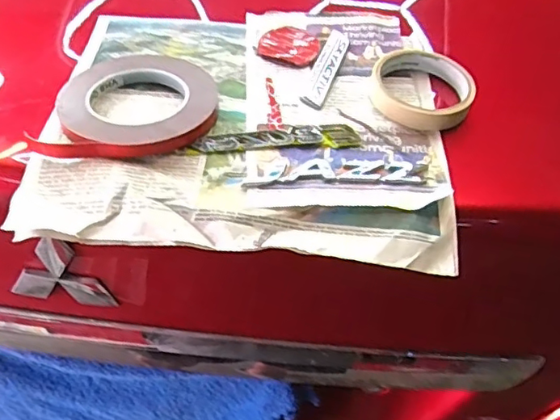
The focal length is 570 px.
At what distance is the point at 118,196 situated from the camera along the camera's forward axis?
40.6 cm

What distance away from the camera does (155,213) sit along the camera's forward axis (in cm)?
40.1

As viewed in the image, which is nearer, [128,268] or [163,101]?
[163,101]

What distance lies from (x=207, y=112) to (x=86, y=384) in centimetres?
34.1

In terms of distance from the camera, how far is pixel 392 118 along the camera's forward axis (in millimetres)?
493

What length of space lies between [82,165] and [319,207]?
17.7cm

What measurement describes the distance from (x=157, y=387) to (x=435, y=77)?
421 mm

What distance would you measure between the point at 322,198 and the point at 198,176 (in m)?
0.093

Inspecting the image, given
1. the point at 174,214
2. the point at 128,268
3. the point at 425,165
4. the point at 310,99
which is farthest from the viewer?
the point at 128,268

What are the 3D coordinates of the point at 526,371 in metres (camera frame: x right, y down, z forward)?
(0.223, 0.146, 0.518)

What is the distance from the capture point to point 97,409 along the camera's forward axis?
63.3 centimetres

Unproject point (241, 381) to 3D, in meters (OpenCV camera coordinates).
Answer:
(-0.040, 0.178, 0.593)

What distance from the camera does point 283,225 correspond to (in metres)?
0.404

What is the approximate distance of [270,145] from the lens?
449mm

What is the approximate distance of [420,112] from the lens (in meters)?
0.492

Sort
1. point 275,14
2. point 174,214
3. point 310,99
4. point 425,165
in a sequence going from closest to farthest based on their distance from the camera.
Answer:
1. point 174,214
2. point 425,165
3. point 310,99
4. point 275,14

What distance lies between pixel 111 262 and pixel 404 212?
40.4 centimetres

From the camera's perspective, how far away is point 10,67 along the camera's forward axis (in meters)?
0.611

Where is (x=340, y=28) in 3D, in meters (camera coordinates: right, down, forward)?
(0.060, -0.180, 0.568)

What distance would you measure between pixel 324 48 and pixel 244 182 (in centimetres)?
19.1

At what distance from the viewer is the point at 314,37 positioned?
561 millimetres

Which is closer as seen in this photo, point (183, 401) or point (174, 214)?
point (174, 214)
